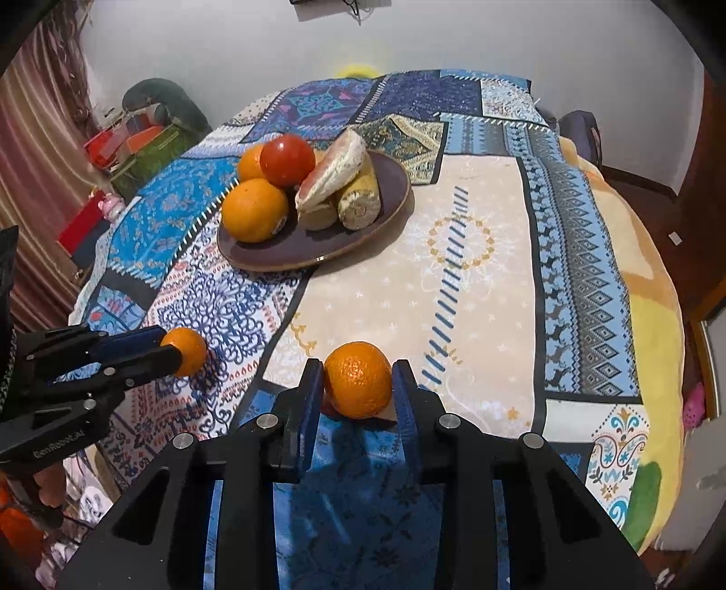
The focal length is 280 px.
**Which is nearer in depth, the cream panel located at <454, 272> or pixel <206, 252>? Write "n/a" for anything that's not in the picture.**
cream panel located at <454, 272>

**How far back from the lens is pixel <434, 274> in cm? Just the number.**
19.8

